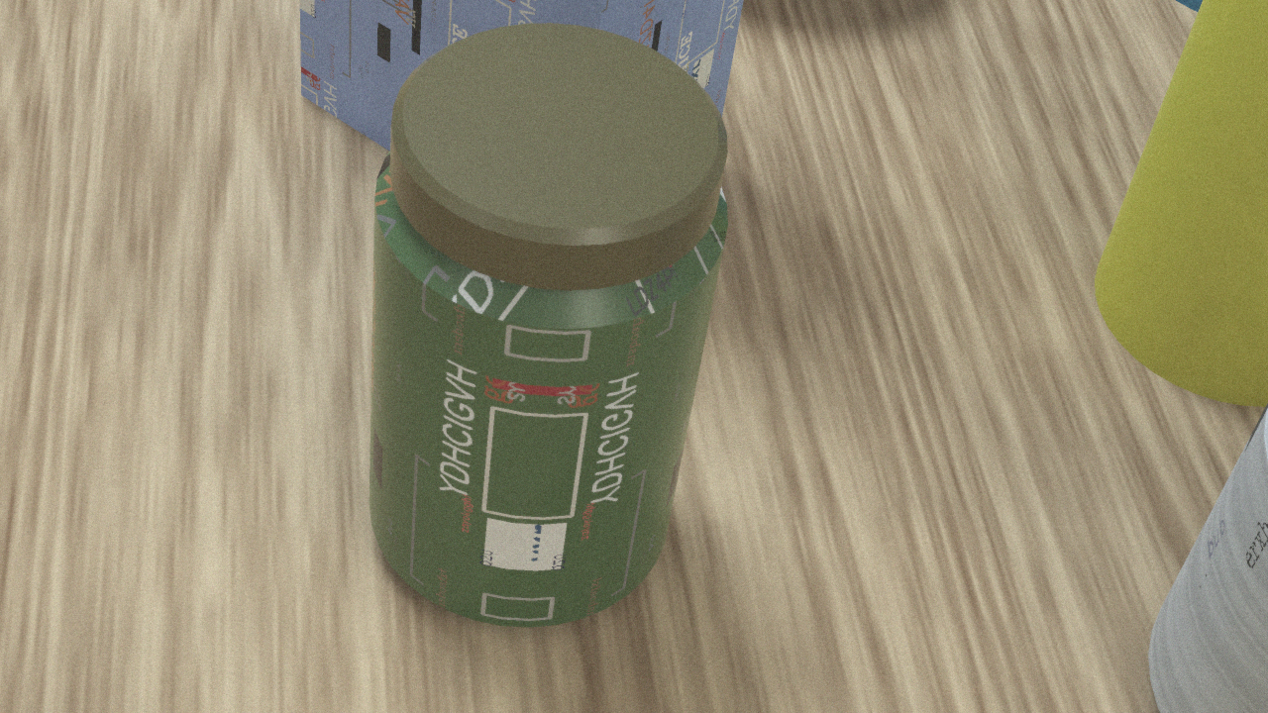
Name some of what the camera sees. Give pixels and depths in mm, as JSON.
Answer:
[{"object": "jar", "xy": [539, 317], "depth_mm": 346}]

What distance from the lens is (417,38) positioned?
48.6 cm

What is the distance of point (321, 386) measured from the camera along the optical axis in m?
0.461

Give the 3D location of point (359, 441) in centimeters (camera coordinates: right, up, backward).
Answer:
(-6.4, -2.0, -45.1)

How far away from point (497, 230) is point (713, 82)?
18.6 cm

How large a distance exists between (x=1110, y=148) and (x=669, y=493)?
21.4 centimetres

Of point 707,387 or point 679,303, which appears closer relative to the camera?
point 679,303

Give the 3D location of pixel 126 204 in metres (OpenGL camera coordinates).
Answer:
(-0.130, 0.039, -0.496)

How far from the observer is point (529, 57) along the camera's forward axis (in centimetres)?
36.6

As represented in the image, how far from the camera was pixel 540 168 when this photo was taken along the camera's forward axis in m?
0.345

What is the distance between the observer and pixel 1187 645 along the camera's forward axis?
0.402 meters

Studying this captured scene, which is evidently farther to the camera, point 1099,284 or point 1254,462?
point 1099,284

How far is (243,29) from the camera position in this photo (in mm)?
549

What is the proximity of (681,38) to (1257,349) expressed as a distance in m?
0.161

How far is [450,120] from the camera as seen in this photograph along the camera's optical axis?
1.152 ft

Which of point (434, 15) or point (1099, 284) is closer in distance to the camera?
point (434, 15)

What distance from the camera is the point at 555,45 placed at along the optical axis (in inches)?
14.55

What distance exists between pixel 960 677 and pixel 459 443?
12.8 cm
